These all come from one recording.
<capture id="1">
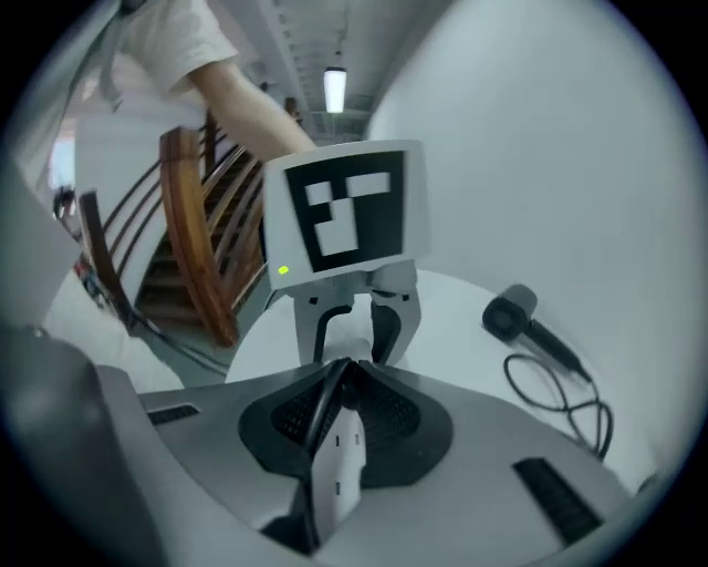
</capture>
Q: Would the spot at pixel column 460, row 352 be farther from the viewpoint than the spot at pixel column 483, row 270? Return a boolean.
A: false
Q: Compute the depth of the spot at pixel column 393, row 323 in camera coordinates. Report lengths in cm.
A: Estimated at 15.0 cm.
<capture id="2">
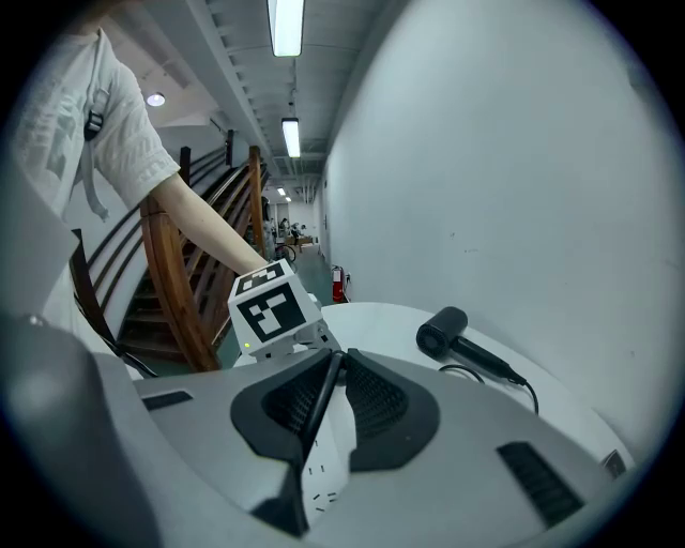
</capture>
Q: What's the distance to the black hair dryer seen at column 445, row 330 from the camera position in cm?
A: About 24.8 cm from the camera.
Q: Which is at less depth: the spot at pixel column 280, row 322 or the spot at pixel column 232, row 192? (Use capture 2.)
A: The spot at pixel column 280, row 322 is nearer.
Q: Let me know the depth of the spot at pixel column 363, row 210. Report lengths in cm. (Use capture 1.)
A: About 7.2 cm.
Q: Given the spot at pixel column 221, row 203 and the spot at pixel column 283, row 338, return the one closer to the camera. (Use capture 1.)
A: It's the spot at pixel column 283, row 338.
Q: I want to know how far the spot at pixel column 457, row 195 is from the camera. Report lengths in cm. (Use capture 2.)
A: It's roughly 38.8 cm from the lens.
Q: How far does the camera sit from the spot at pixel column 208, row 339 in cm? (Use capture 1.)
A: That's 111.9 cm.
